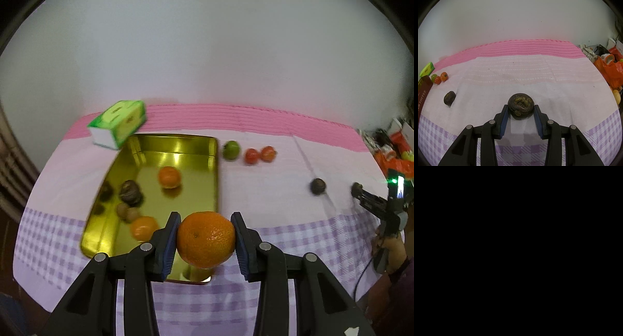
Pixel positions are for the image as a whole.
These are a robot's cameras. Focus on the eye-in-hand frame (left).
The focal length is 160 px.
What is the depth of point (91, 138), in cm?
34.7
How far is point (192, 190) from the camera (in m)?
0.264
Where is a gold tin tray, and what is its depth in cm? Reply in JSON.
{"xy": [204, 171], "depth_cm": 29.1}
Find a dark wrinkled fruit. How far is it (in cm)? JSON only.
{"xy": [130, 194], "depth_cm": 22.6}
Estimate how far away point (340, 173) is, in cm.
31.4
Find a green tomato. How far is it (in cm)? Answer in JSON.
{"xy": [231, 150], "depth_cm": 29.4}
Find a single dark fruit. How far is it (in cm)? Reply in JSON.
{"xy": [318, 186], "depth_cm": 25.9}
